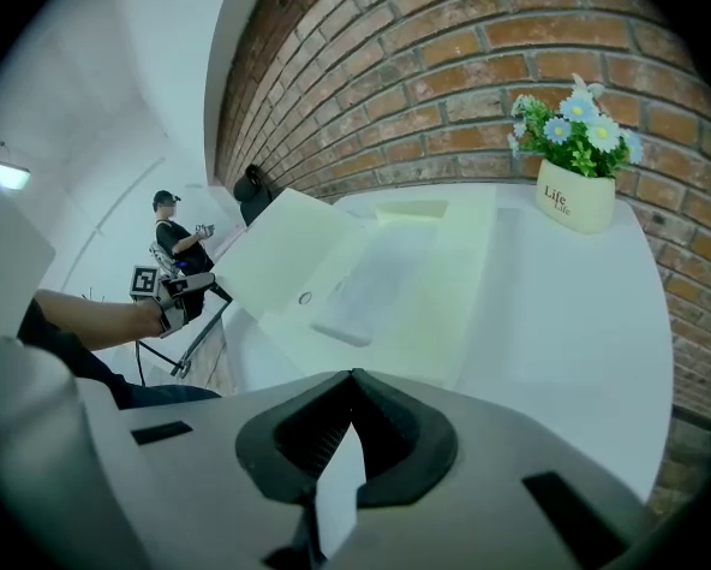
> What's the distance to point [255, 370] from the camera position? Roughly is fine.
~27 cm
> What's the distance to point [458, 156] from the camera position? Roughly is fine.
~32 cm
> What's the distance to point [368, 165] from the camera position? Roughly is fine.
~49 cm
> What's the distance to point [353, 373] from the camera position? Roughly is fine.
~10 cm
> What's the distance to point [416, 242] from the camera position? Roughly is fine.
~30 cm
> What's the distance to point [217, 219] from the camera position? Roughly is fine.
~196 cm
